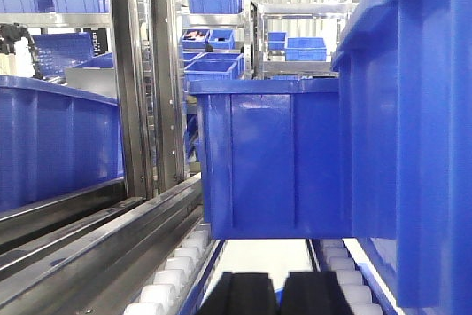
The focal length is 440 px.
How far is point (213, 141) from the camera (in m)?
0.478
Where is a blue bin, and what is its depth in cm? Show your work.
Location: (274, 145)
Opposite edges: (267, 80), (273, 237)
Span in the image = √((273 − 267)² + (237 − 80)²) = 157 px
True span ≈ 17.3 cm
Distance = focal length × true span ÷ span in the image = 440 × 17.3 ÷ 157 = 48.5 cm
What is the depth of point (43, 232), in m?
0.564
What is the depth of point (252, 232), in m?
0.497
